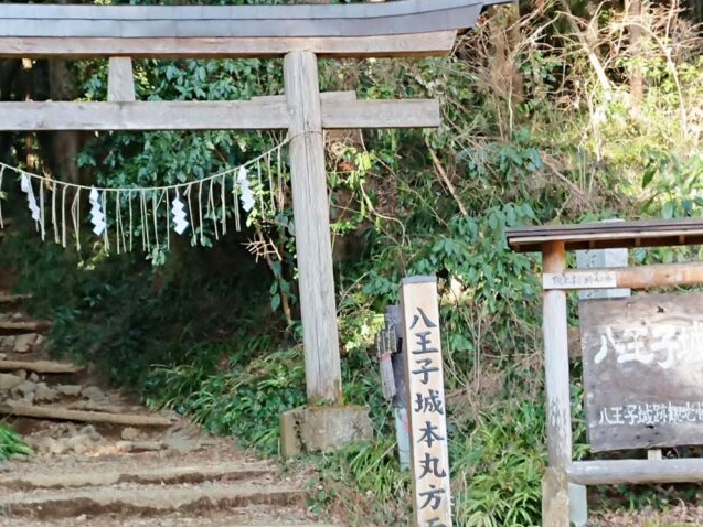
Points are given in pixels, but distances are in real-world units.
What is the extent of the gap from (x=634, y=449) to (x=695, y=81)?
6.25 meters

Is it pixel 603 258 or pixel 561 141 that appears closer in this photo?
pixel 603 258

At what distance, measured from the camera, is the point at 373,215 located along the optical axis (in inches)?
420

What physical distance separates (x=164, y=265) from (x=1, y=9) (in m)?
4.75

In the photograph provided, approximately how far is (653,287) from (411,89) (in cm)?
491

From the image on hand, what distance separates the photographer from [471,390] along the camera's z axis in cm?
834

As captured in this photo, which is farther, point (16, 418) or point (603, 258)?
point (16, 418)

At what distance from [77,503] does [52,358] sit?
573cm

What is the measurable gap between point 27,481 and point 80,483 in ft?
1.21

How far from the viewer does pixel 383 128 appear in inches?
354

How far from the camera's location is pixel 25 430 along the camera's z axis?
35.3ft

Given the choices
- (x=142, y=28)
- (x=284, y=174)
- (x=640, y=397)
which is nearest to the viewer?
(x=640, y=397)

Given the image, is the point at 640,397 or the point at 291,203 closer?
the point at 640,397

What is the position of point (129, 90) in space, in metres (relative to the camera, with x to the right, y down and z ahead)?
(-1.72, -1.34, 8.70)

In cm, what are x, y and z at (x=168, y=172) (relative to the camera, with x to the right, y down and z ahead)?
(-167, -83, 1020)

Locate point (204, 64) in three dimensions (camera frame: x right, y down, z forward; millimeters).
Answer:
(-1358, -1840, 10394)

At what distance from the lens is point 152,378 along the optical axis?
11.8 m

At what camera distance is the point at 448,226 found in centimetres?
1035

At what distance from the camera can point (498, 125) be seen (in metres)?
11.3

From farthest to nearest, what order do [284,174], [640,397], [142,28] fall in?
[284,174]
[142,28]
[640,397]

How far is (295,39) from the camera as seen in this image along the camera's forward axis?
28.9 feet

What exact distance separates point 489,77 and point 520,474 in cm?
555

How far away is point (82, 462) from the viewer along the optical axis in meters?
8.89
